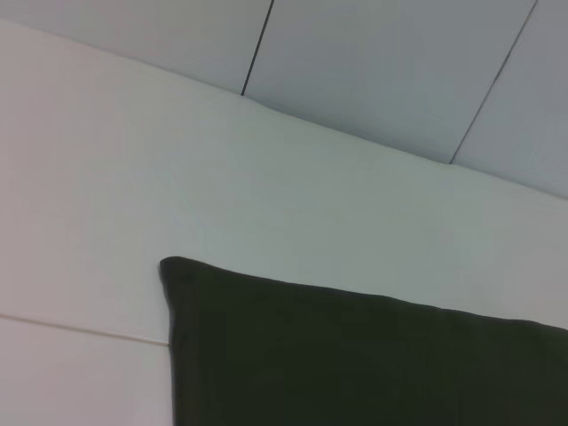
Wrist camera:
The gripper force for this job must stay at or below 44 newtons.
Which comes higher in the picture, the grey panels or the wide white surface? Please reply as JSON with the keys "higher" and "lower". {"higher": "grey panels", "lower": "wide white surface"}
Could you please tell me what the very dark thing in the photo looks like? It is a plain, dark greenish-black shape with a rounded corner and a slightly wavy top edge, but what it is can't be told for sure.
As seen in the photo, which lies farther from the camera: point column 481, row 395 or point column 71, row 314? point column 481, row 395
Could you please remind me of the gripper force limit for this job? 44 newtons
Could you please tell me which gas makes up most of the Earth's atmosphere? Nitrogen makes up most of the Earth's atmosphere.
Give me the depth of the spot at column 355, row 355. (Unit: m) Number only. 0.362
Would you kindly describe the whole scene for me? The view is tilted and shows mostly plain, pale surfaces, with thin lines dividing some of them. A large dark shape fills much of the lower part of the picture. No other distinct objects are plain to see.
What distance separates point column 310, row 316 from the camera? (Unit: m) Number only. 0.382
Depth of point column 12, row 346 from the viewer? (Unit: m) Number only. 0.272
